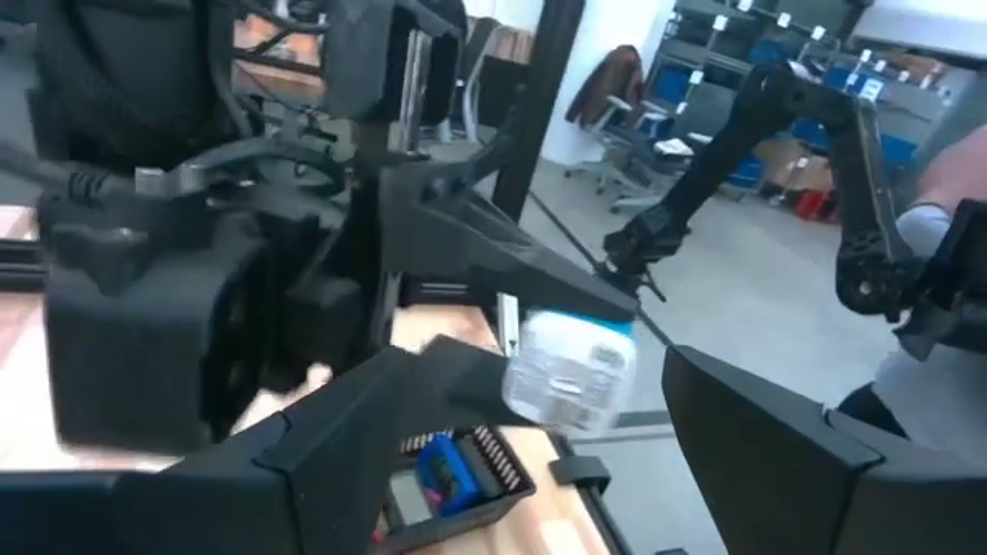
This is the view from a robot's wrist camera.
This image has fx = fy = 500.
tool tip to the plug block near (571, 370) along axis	34 mm.
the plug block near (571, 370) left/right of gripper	Right.
